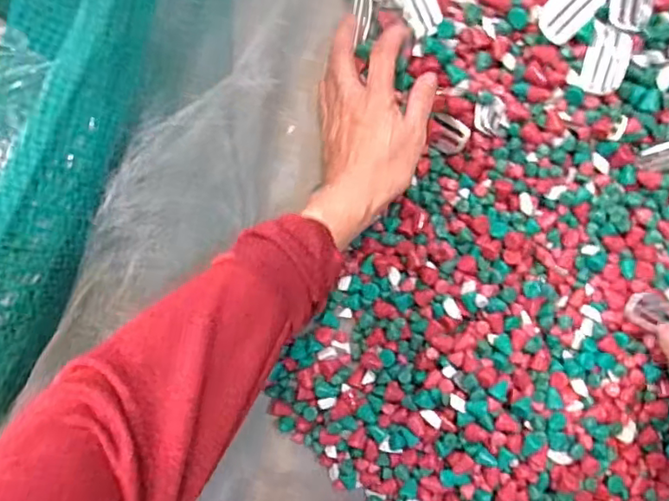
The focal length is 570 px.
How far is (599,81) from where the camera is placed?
1.301ft

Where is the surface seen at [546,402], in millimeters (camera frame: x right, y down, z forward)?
(164, 118, 414)

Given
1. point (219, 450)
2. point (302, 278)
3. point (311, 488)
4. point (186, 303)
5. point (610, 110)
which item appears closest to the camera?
point (219, 450)

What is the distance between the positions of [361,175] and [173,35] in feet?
0.472

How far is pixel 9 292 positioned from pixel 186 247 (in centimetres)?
10.1

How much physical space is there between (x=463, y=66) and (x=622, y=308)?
226mm

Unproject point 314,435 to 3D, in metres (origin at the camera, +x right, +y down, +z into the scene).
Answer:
(-0.015, 0.152, 0.456)

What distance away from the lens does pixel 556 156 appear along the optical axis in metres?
0.428

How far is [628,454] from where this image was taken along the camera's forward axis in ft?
1.356

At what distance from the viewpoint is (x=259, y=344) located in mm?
303

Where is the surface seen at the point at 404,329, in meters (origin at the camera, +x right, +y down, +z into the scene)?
(0.058, 0.064, 0.451)

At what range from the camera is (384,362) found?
1.481 feet

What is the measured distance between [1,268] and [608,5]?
42.4 cm

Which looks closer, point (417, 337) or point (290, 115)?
point (417, 337)

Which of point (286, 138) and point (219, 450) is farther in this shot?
point (286, 138)

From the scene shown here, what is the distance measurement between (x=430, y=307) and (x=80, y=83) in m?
0.278

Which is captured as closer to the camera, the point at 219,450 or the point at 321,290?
the point at 219,450

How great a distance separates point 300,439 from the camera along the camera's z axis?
0.462 m

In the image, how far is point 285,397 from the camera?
46.3cm

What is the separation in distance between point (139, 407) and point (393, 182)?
0.773ft

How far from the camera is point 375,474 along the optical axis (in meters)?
0.444

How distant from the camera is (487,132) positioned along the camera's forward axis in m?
0.446

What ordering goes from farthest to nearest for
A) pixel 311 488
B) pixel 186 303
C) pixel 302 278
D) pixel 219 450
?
pixel 311 488 → pixel 302 278 → pixel 186 303 → pixel 219 450
